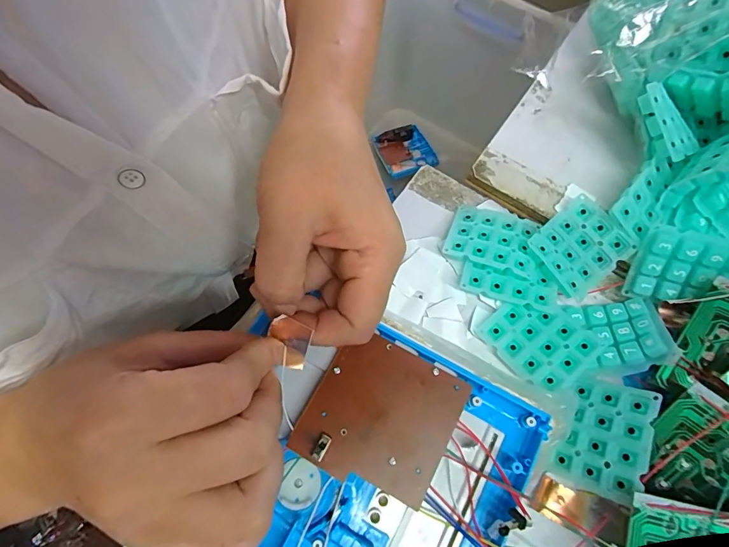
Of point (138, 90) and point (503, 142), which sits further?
point (503, 142)

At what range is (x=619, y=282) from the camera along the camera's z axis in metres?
0.280

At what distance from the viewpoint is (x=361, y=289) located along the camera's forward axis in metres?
0.190

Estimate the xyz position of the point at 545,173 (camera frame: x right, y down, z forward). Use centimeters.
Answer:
(13.2, -7.3, 30.1)

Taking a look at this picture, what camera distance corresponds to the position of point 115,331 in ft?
0.778

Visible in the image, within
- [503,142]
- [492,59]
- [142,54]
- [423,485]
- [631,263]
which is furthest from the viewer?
[492,59]

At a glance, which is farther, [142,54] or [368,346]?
[368,346]

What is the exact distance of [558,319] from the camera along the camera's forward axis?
0.262 metres

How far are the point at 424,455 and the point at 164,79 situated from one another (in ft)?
0.711

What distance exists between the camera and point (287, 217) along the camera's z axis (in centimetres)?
17.6

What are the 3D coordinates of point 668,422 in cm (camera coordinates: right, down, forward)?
(16.0, 7.8, 21.7)

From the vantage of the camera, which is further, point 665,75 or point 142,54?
point 665,75

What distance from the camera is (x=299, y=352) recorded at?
0.204 m

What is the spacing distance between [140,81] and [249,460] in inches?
6.42

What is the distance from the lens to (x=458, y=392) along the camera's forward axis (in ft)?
0.730

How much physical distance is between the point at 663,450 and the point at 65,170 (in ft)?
1.047

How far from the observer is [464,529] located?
7.70 inches

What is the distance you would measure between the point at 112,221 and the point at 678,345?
311 millimetres

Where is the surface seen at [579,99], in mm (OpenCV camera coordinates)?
(172, -139, 330)

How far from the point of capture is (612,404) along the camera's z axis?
0.764 ft

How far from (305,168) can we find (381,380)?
0.387 ft

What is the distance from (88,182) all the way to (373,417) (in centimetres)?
17.5

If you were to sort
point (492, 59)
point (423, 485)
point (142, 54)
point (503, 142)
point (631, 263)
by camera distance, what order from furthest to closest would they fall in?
point (492, 59), point (503, 142), point (631, 263), point (423, 485), point (142, 54)
